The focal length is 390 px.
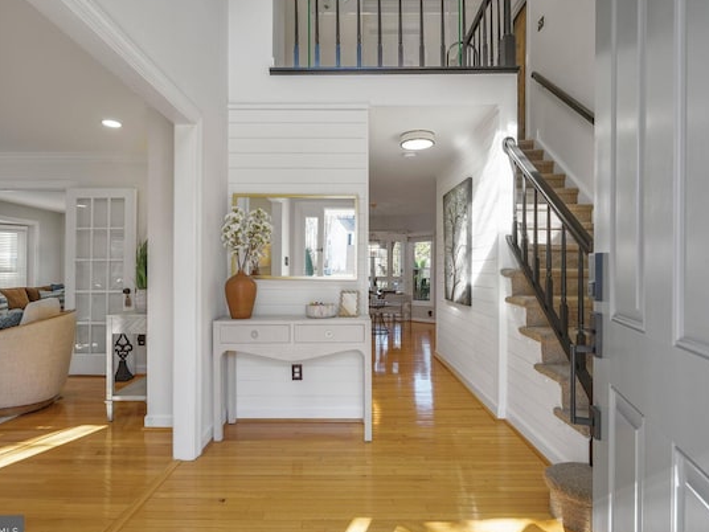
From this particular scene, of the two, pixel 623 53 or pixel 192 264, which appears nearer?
pixel 623 53

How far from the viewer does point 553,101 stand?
3522 millimetres

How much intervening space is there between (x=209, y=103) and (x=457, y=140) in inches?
91.6

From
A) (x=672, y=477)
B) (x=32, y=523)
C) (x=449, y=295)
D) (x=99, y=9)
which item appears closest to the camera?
(x=672, y=477)

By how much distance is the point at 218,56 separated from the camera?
9.56 ft

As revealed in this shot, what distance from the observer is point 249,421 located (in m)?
3.14

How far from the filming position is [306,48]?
491 cm

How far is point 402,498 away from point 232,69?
3.20 m

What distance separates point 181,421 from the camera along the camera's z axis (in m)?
2.54

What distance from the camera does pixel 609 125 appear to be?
39.0 inches

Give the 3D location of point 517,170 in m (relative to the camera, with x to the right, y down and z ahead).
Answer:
(1.24, -0.73, 2.98)

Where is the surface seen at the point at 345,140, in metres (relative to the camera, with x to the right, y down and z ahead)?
(-0.07, -0.99, 3.10)

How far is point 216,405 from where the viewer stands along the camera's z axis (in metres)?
2.81

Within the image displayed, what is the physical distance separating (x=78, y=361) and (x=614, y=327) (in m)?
5.26

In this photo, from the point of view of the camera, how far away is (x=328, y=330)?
2782mm

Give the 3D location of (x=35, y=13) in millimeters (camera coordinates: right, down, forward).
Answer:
(-1718, -1356, 2115)

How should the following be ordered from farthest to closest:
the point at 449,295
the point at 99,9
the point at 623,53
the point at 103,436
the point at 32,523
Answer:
the point at 449,295 → the point at 103,436 → the point at 32,523 → the point at 99,9 → the point at 623,53

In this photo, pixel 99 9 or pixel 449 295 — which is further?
pixel 449 295

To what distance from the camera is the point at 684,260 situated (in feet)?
2.26

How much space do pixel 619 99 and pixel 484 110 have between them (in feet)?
8.26

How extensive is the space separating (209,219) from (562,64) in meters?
3.25

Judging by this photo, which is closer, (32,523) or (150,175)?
(32,523)

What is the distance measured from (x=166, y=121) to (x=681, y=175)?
10.6 ft
